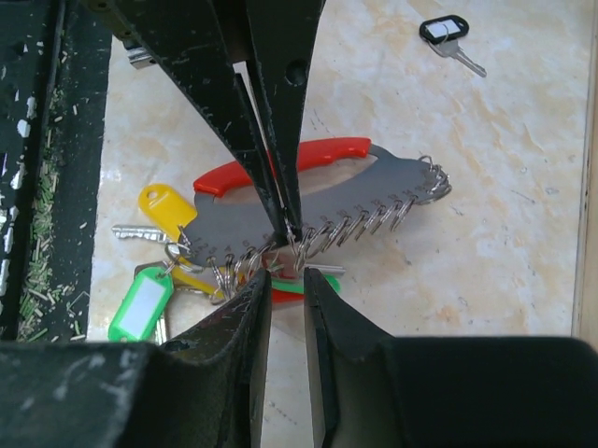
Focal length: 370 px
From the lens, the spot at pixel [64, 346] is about 0.034 meters away.
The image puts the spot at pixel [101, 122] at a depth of 0.247 meters.
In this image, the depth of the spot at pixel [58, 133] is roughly 0.240 meters.
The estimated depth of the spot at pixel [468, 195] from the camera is 0.255 meters.
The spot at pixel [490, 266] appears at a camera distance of 0.240 meters.
